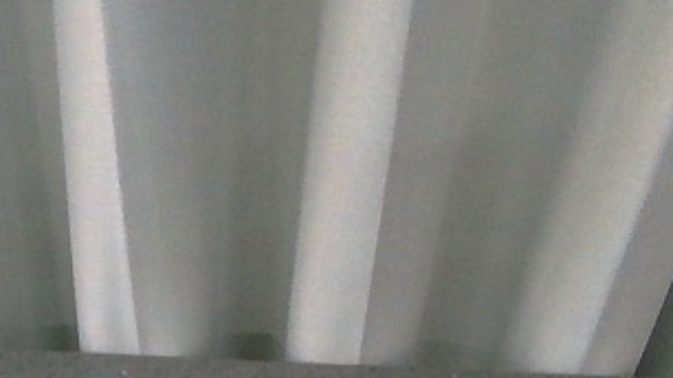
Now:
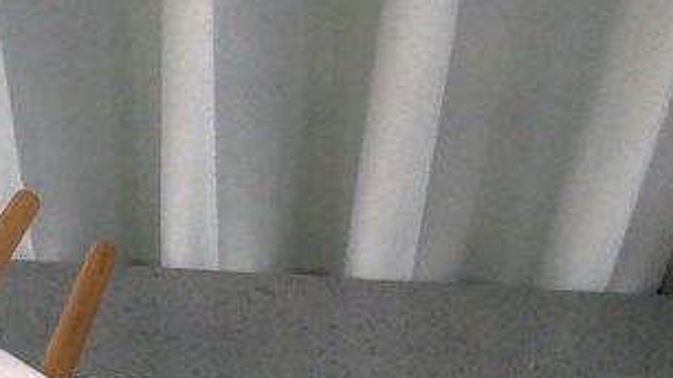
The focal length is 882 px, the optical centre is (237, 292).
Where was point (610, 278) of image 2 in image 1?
[585, 355]
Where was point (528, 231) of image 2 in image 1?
[492, 304]
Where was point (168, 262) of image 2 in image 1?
[85, 344]
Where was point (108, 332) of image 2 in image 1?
out of view
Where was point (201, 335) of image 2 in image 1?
out of view
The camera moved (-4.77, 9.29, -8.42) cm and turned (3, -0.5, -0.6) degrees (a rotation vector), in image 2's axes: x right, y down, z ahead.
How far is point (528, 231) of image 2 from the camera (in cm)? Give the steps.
In image 1: (492, 304)
Lens distortion: small
Without the rotation = (492, 304) rotated by (-3, 0.5, 0.6) degrees = (501, 353)
Parallax in y = 353 - 231 = 122 px
Pixels from centre = 353 - 292 = 61 px
Depth = (focal length · move down - pixels from centre · move ahead) / parallax = (882 · 9.29 - 61 · (-8.42)) / 122 = (8193.78 - (-513.62)) / 122 = 8707.4 / 122 = 71.4 cm
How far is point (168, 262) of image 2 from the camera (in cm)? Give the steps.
In image 1: (85, 344)
Lens distortion: small
Without the rotation = (85, 344) rotated by (-3, 0.5, 0.6) degrees = (91, 389)
Parallax in y = 389 - 262 = 127 px
Pixels from centre = 389 - 292 = 97 px
Depth = (focal length · move down - pixels from centre · move ahead) / parallax = (882 · 9.29 - 97 · (-8.42)) / 127 = (8193.78 - (-816.74)) / 127 = 9010.52 / 127 = 70.9 cm
